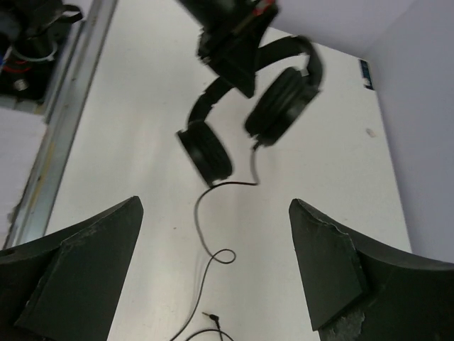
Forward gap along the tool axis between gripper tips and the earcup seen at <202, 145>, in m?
0.111m
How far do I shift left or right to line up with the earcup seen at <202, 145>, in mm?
Left by 18mm
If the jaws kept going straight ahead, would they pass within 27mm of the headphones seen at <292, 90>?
No
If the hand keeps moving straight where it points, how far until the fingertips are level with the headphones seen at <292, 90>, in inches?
4.5in
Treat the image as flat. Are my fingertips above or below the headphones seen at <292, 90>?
Below
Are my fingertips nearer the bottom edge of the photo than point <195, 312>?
No
